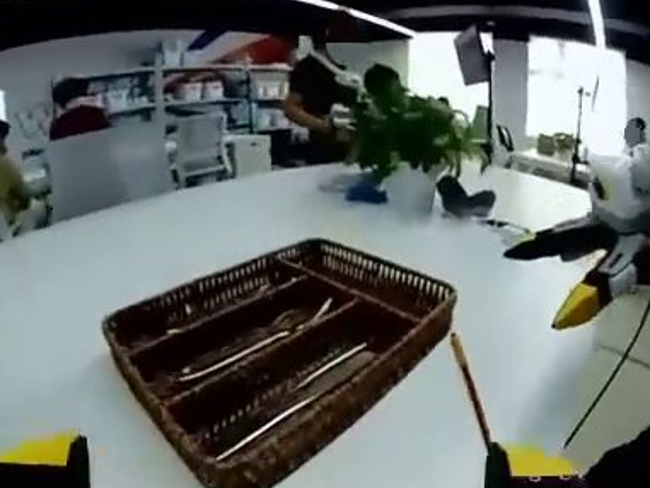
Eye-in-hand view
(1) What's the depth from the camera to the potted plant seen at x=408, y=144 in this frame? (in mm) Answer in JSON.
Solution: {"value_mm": 829}
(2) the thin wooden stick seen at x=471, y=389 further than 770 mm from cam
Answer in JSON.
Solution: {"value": false}
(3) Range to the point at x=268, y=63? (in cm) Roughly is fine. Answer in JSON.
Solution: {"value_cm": 467}
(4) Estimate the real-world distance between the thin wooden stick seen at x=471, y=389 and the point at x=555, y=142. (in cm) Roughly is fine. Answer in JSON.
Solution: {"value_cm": 442}
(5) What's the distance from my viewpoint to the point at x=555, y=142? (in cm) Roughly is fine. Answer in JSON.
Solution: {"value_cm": 359}
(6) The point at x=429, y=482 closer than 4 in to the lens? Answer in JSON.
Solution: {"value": false}
